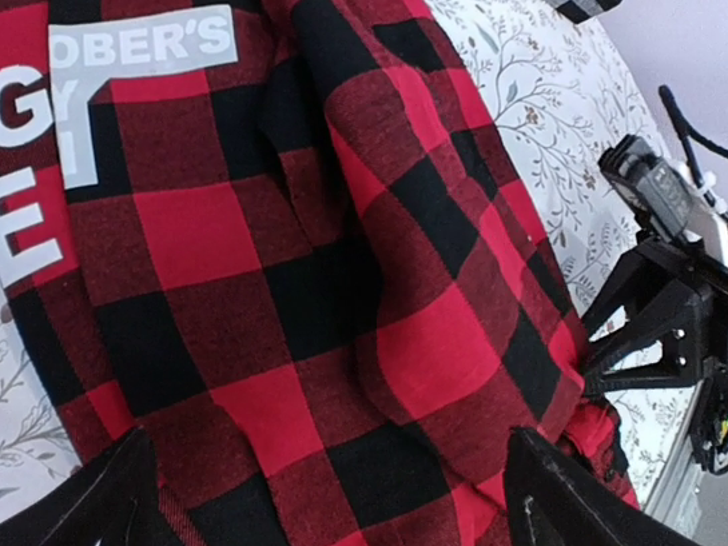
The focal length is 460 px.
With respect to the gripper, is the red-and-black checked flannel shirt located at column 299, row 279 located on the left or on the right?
Easy: left.
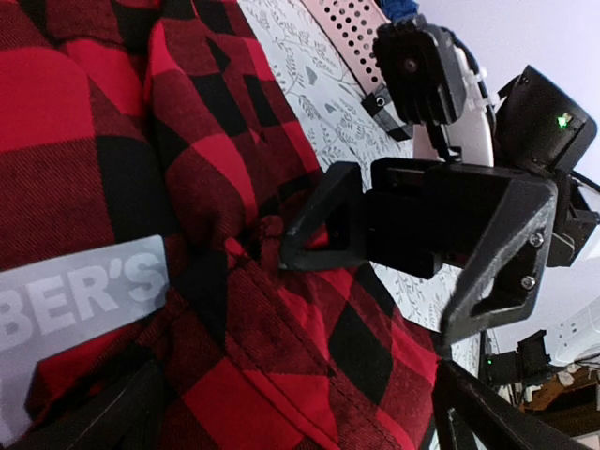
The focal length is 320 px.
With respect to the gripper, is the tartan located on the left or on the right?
Easy: left.
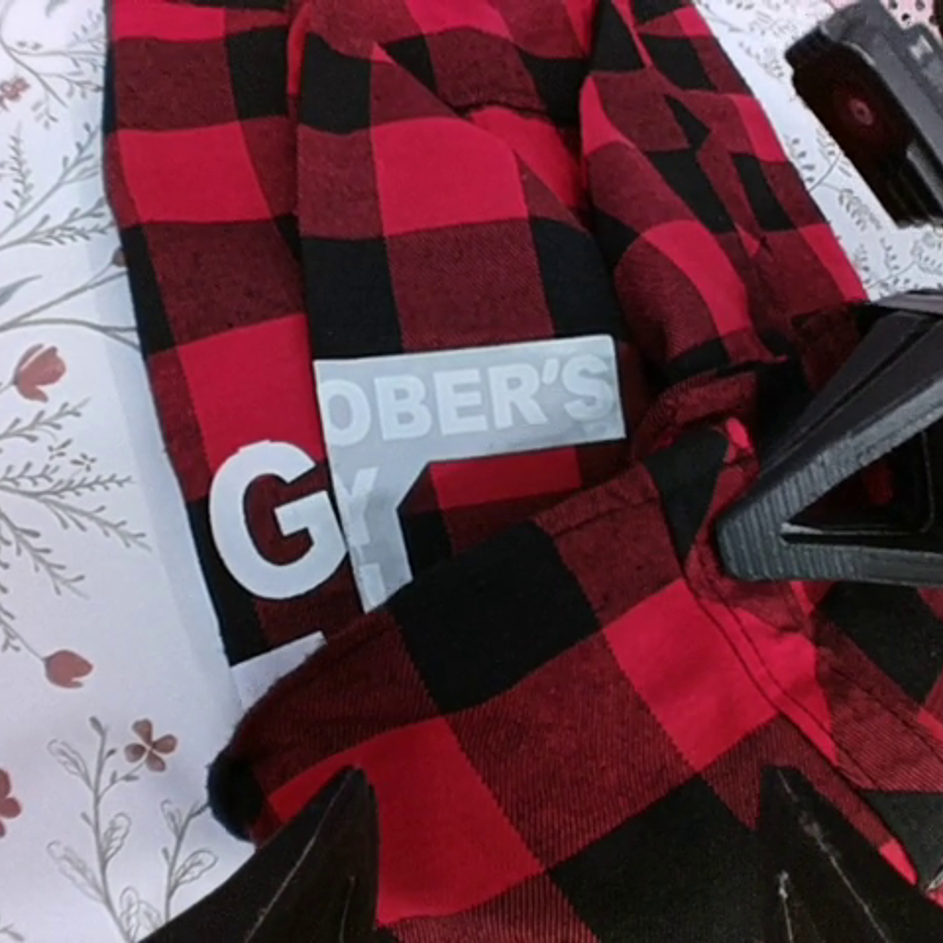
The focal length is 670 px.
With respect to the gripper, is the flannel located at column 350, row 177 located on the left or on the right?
Easy: left.
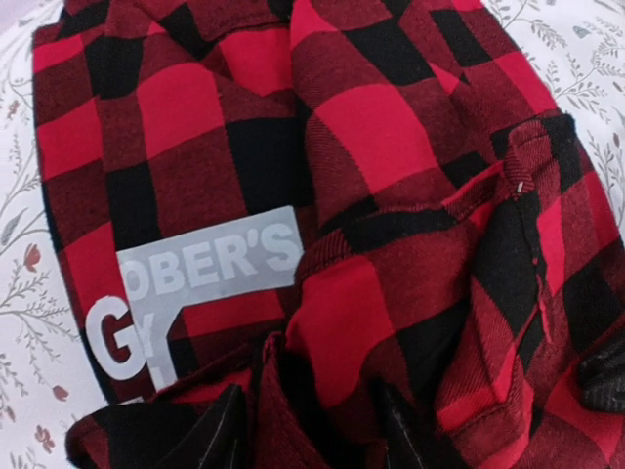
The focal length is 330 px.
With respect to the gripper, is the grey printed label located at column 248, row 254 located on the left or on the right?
Easy: left.
